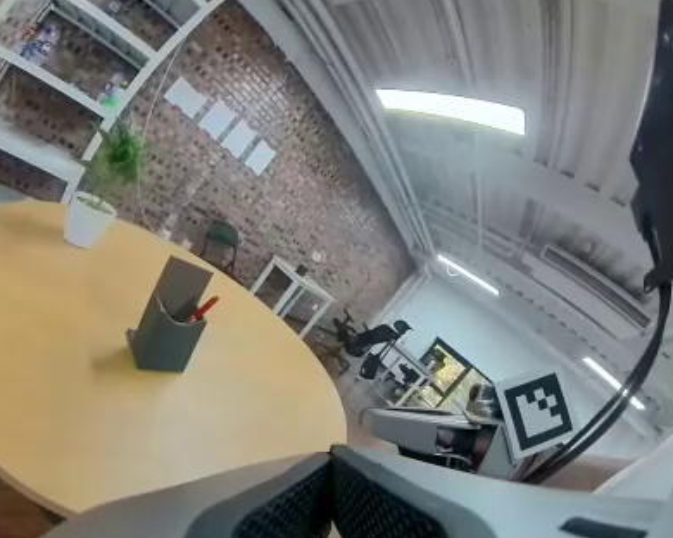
Q1. What depth does the camera see the spot at (394, 281) at? I need it in m. A rough figure will do.
A1. 5.5 m

Q2. How far does the spot at (347, 150) lie from the point of view of this shot? I need it in m. A rough figure will do.
A2. 3.1 m

Q3. i need the depth for the spot at (168, 137)
I need it in m. A rough figure will do.
A3. 1.8 m

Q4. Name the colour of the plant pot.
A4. White

Q5. Give the range difference of the spot at (275, 283) relative to the holder at (169, 333). I need it in m. A rough figure will do.
A5. 2.9 m

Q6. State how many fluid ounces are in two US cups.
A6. 16 fluid ounces

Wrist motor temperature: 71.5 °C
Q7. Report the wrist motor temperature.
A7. 71.5 °C

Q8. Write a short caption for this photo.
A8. Round table in a brick-walled workspace

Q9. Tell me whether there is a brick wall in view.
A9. Yes, there is.

